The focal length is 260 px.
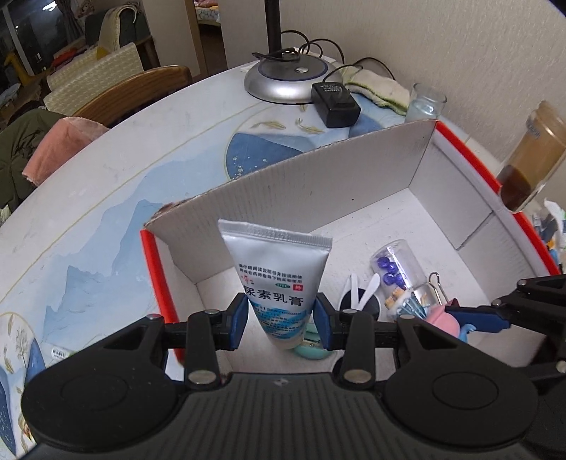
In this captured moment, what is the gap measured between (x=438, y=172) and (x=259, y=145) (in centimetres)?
23.3

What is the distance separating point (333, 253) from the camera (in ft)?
0.866

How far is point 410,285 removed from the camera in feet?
0.709

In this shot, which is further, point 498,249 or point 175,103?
point 175,103

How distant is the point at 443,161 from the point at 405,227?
8.6cm

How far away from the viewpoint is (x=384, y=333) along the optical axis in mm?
89

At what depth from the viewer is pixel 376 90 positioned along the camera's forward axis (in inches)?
15.60

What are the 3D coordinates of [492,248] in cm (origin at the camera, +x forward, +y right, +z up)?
(20.1, 21.2, -1.2)

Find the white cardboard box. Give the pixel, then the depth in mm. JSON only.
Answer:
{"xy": [318, 184], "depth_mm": 218}

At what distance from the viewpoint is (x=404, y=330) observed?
0.268 ft

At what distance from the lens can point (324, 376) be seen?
60mm

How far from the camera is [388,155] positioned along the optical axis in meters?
0.229

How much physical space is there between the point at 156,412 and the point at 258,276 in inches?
3.18

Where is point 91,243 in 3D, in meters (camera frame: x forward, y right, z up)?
(0.284, -0.248, -0.010)

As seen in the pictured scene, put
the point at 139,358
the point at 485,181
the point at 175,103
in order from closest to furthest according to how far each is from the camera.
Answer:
1. the point at 139,358
2. the point at 485,181
3. the point at 175,103

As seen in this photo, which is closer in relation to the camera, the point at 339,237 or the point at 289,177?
the point at 289,177

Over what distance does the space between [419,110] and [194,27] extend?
1.984 metres

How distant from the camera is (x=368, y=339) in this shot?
0.078m
